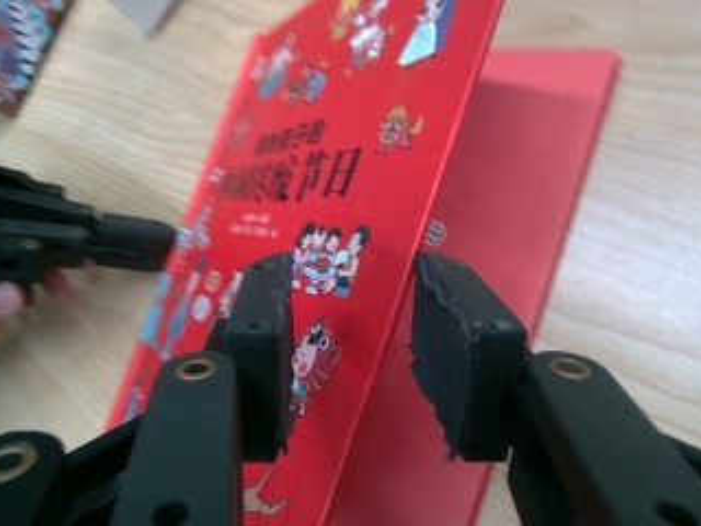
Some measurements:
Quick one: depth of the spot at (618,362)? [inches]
6.7 in
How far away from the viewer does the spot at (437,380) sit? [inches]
3.4 in
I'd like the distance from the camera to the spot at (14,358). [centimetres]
29.2 cm
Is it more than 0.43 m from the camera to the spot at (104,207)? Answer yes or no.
no
